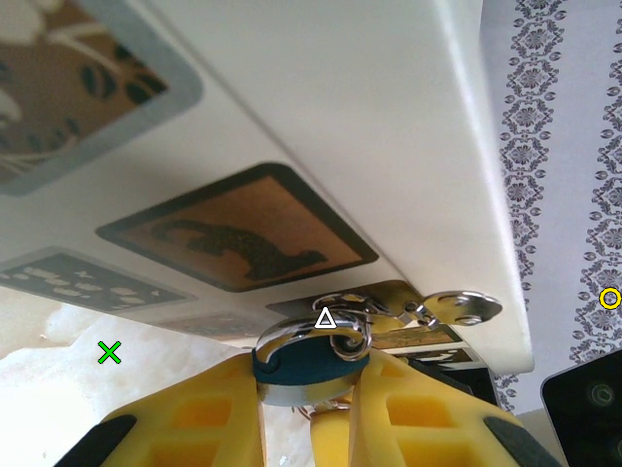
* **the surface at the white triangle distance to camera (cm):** 7.5
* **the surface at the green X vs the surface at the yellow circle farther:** surface at the yellow circle
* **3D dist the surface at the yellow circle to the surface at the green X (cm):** 65.4
